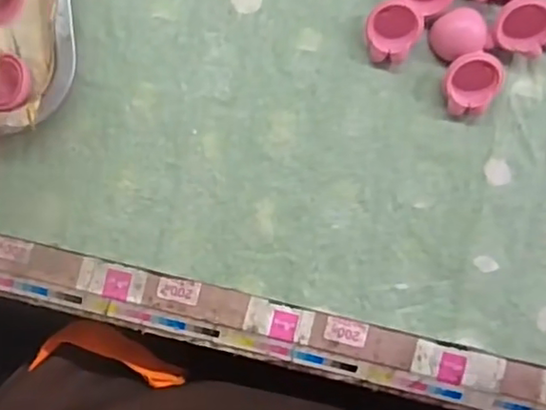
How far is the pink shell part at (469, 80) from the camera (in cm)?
33.6
